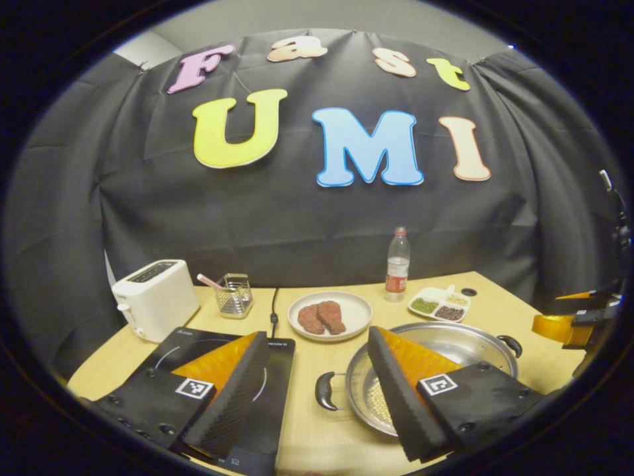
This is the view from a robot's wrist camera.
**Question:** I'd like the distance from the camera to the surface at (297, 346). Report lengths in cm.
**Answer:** 40.4 cm

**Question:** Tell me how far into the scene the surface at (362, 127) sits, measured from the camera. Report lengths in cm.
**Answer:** 59.2 cm

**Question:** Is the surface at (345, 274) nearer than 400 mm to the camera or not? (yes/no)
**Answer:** no

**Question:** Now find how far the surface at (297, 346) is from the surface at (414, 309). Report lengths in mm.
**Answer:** 314 mm

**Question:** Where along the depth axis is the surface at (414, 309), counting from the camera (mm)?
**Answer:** 483 mm

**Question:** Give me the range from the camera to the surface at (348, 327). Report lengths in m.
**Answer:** 0.455 m

